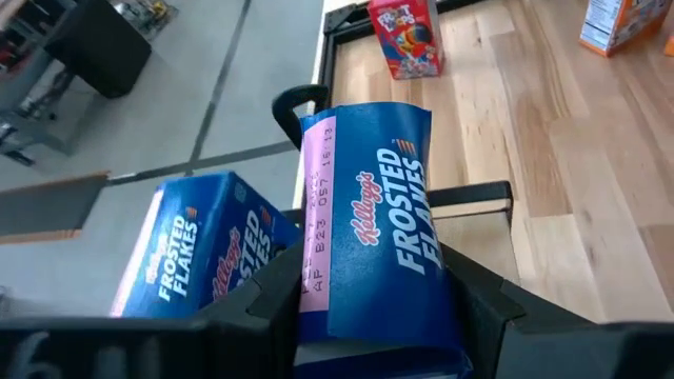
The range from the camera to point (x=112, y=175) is 243.3 cm.
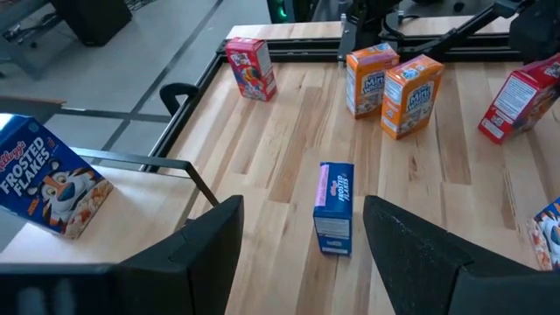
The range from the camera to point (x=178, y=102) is 69.1 cm.
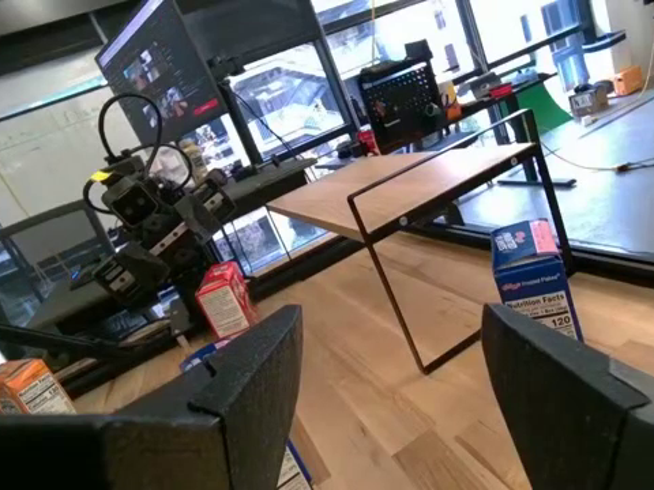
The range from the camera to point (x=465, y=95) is 276.9 cm.
